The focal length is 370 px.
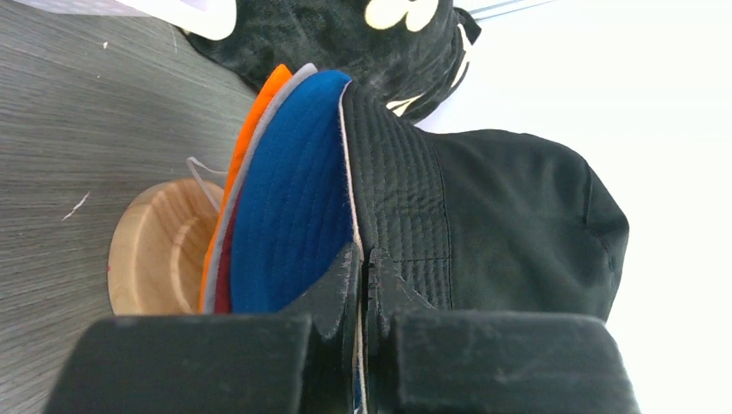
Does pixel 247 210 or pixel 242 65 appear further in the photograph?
pixel 242 65

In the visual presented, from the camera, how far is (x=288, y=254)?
0.171 meters

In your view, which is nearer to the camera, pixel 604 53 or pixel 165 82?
pixel 165 82

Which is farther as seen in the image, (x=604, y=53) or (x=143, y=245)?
(x=604, y=53)

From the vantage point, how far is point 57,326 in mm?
207

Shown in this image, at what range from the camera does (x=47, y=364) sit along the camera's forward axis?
200 mm

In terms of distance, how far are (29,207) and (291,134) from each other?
0.504 ft

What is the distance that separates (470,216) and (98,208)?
23.6cm

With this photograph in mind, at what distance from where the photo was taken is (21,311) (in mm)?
192

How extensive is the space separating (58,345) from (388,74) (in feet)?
1.396

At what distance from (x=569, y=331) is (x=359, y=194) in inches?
5.05

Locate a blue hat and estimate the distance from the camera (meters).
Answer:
(288,198), 0.177 meters

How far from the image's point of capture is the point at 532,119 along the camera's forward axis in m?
0.822

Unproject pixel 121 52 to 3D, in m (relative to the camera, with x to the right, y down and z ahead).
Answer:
(-0.186, -0.120, 0.280)

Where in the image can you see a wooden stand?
(156, 250)

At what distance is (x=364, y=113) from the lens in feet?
0.612

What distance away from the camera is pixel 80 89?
0.244m

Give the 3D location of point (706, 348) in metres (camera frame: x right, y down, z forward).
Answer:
(0.708, 0.290, 0.768)

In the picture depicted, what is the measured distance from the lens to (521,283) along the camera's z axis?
194 mm
